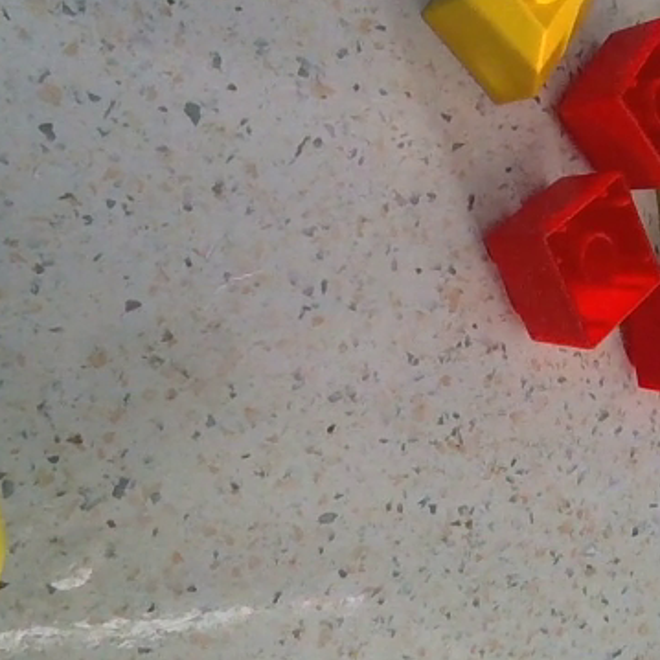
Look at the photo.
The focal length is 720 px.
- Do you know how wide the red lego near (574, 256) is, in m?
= 0.036
